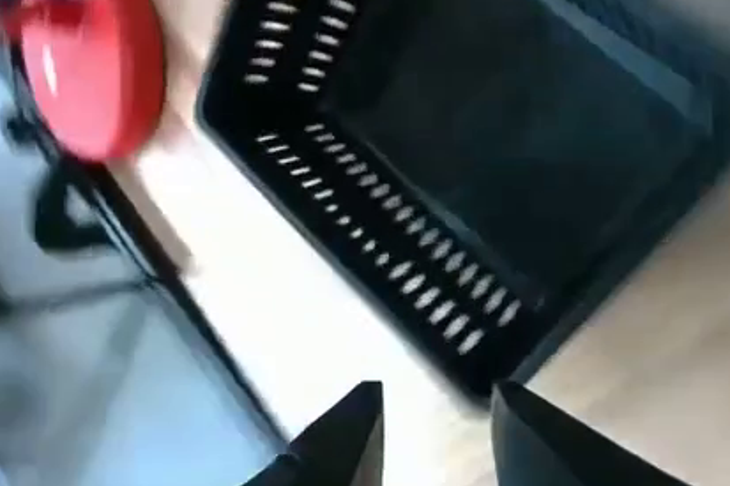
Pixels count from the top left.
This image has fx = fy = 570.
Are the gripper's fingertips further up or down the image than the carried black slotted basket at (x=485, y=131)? In the image, the gripper's fingertips appear further down.
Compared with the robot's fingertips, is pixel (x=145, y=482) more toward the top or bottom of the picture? Pixel (x=145, y=482) is nearer the bottom of the picture than the robot's fingertips.
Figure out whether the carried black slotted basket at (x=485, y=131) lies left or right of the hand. That's right.
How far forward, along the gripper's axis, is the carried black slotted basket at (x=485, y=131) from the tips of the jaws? Roughly 13.5cm ahead of the tips.
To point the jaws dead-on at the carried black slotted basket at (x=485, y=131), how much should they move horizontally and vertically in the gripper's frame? Shift 2.5cm to the right and 4.5cm up.
